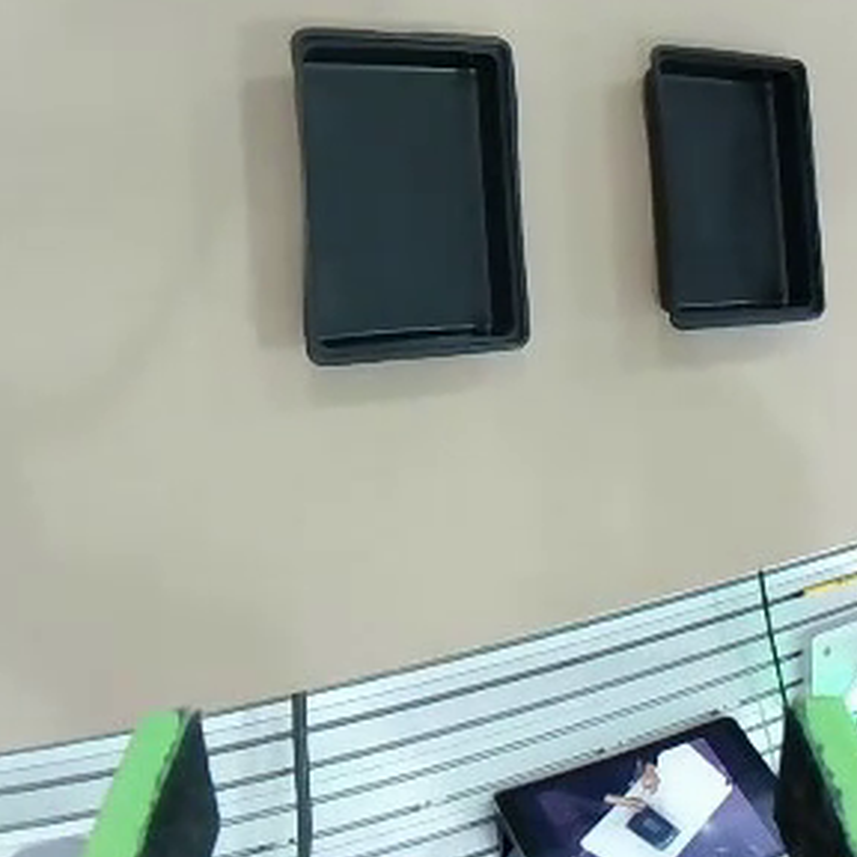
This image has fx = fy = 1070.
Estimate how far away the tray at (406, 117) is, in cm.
64.9
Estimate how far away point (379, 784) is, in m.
0.802
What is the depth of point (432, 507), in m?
0.658
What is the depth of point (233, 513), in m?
0.603
